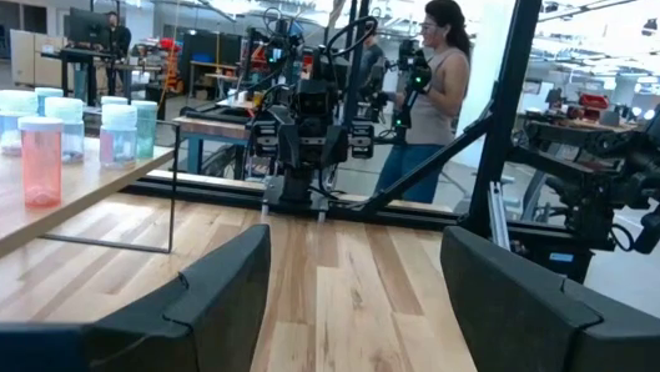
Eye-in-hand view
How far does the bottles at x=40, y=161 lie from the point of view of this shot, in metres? 0.282
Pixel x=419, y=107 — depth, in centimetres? 200.2
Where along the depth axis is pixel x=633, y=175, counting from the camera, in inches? 29.4
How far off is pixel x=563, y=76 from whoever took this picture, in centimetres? 447.5
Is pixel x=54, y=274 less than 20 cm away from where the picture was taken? No
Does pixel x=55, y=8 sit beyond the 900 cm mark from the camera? No
